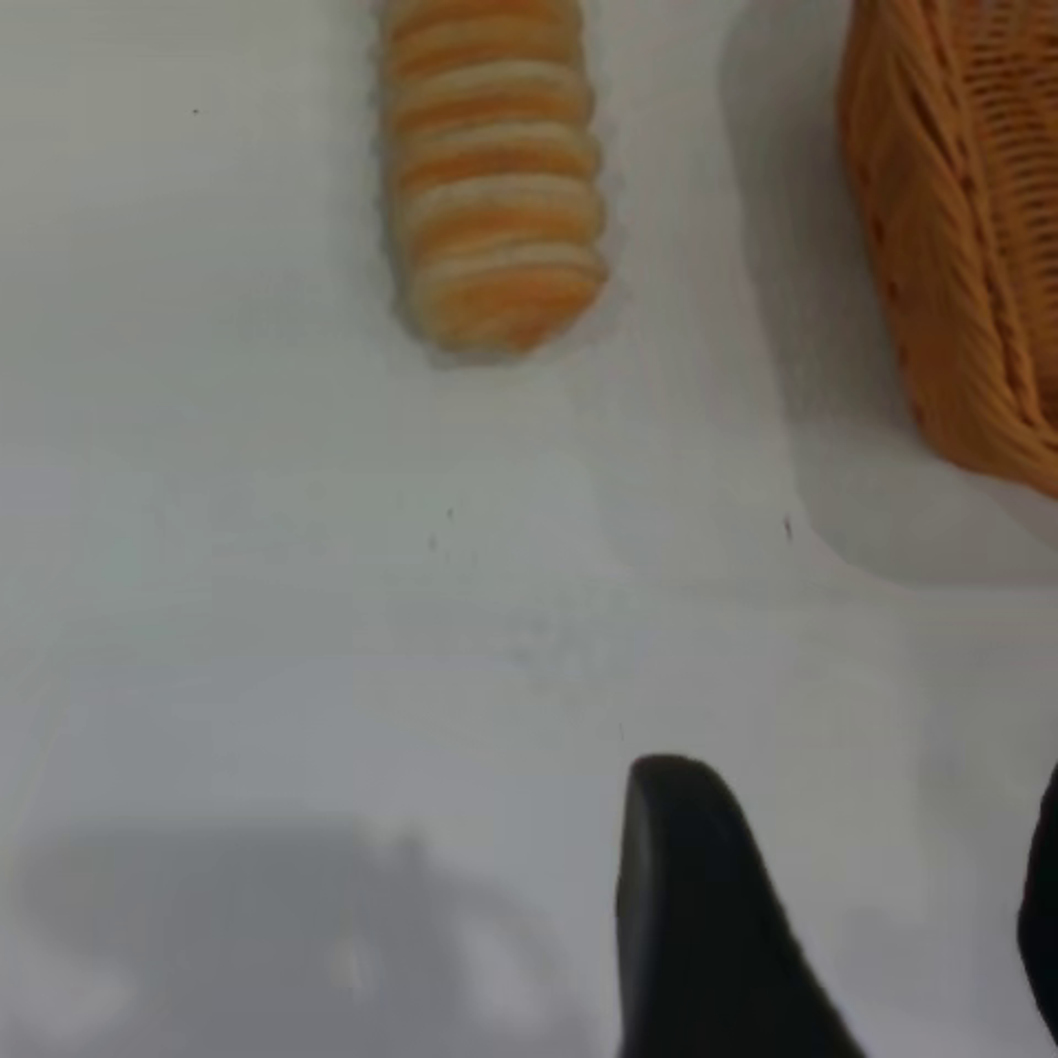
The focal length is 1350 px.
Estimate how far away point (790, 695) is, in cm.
39.9
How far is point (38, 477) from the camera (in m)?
0.396
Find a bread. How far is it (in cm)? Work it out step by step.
Location: (492, 177)
Endpoints: (381, 180), (599, 171)
Span in the image = √((599 − 381)² + (180 − 171)²) = 218 px
Real span ≈ 6.5 cm
Depth = focal length × real span / span in the image = 1350 × 6.5 / 218 = 40.3 cm
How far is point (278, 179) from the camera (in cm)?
42.5
